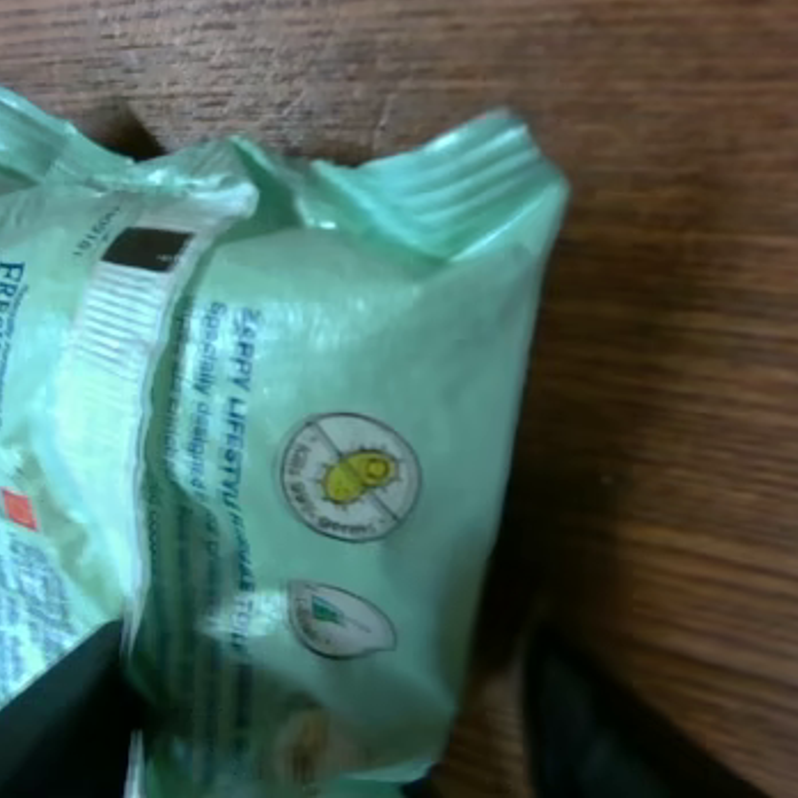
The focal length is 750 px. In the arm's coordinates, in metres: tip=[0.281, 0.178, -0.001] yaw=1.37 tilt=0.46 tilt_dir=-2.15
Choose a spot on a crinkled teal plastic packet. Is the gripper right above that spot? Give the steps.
Crinkled teal plastic packet: at (255, 510)
Where the gripper would land: (330, 656)
Gap right in the picture ≈ 0.000 m
Gap up in the picture ≈ 0.027 m
Picture right, in the arm's axes = (cos(yaw), sin(yaw)) = (cos(1.37), sin(1.37)) = (0.199, 0.980)
Picture up, in the arm's axes = (-sin(yaw), cos(yaw)) = (-0.980, 0.199)
Move = gap right × picture right + gap up × picture up = 0.000 × (0.199, 0.980) + 0.027 × (-0.980, 0.199) = (-0.026, 0.005) m
Target = tip + move = (0.281, 0.178) + (-0.026, 0.005) = (0.255, 0.183) m
Length of the move = √((-0.026)² + 0.005²) = 0.026 m
Lined up (within 0.02 m)? 0.026 ≥ 0.02, so no
